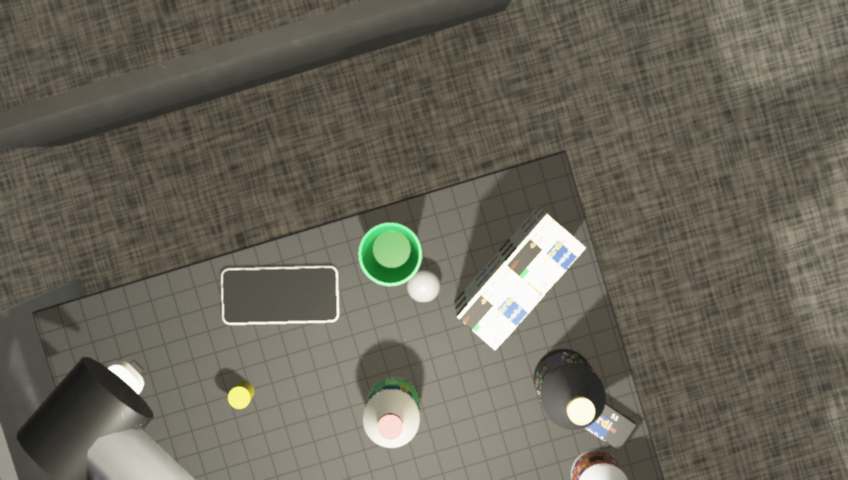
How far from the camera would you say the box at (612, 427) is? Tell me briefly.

Maybe 2.55 meters.

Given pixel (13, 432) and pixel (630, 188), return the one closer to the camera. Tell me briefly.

pixel (13, 432)

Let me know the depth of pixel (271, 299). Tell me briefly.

Somewhere near 2.56 meters.

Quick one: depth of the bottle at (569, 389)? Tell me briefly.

I'd say 2.34 meters.

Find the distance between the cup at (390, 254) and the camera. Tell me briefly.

About 2.56 meters.

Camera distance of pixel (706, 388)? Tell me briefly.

3.21 meters or so.

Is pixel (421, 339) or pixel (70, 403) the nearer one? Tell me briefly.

Pixel (70, 403).

